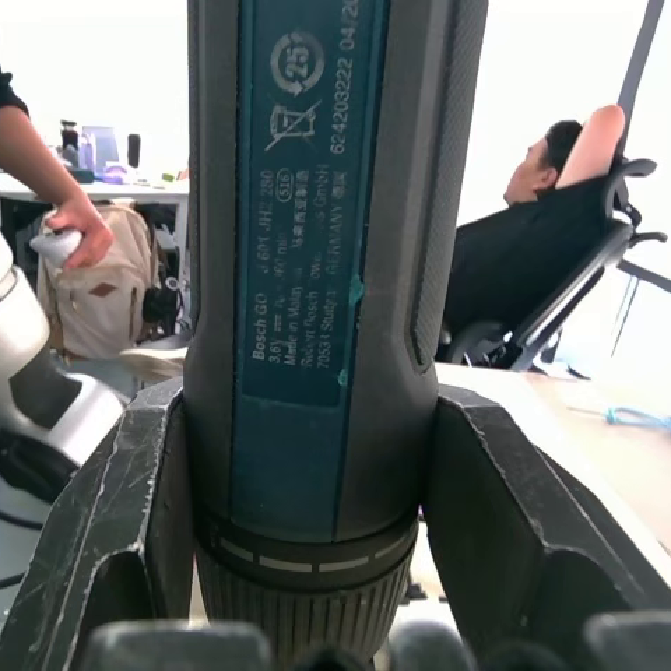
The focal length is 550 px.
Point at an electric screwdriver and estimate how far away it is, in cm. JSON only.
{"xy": [330, 105], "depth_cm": 6.0}
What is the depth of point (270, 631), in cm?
8.6
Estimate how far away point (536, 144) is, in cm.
122.0
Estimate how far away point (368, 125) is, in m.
0.060
